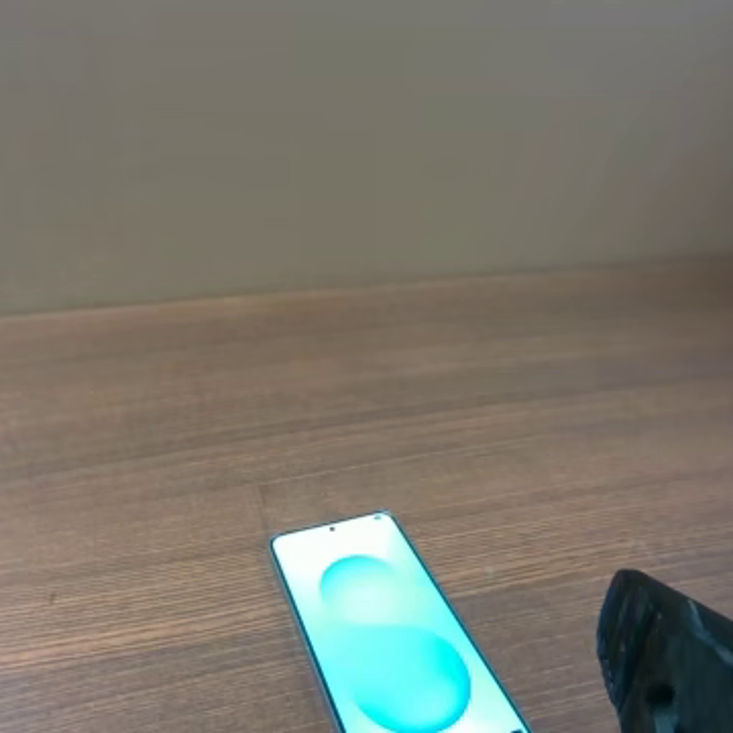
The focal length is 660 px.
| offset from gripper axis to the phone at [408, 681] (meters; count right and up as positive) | 0.049, -0.162 |
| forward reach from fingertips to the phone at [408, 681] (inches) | 4.5 |
